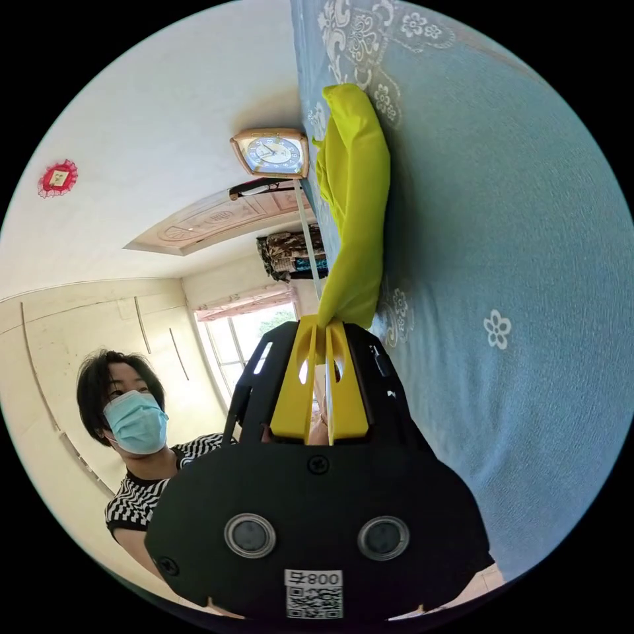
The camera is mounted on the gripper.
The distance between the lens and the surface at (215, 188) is 936 millimeters.
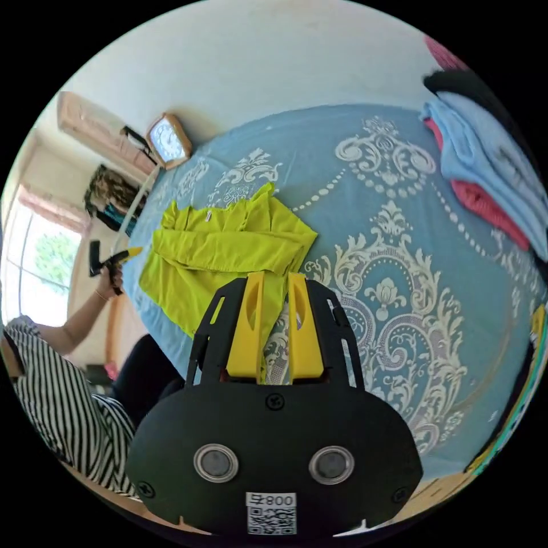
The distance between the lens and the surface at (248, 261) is 297 millimeters.
